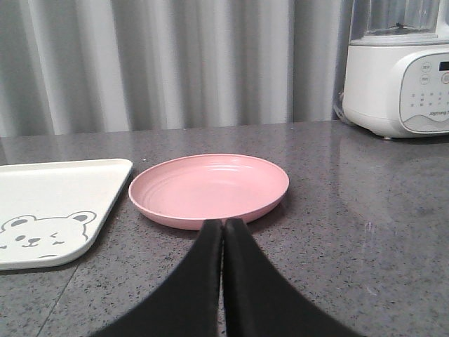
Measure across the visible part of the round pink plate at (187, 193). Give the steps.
True span: about 18.4 cm
Opposite edges: (133, 202), (287, 178)
Apparent span = sqrt((287 - 133)^2 + (202 - 178)^2) = 156 px
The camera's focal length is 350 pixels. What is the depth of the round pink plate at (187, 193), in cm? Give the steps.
Depth = focal length * true span / apparent span = 350 * 18.4 / 156 = 41.3 cm
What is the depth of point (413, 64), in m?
0.552
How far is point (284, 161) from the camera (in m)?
0.561
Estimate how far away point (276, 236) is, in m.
0.357
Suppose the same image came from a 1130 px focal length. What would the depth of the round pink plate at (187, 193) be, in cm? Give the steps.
Depth = focal length * true span / apparent span = 1130 * 18.4 / 156 = 133.3 cm
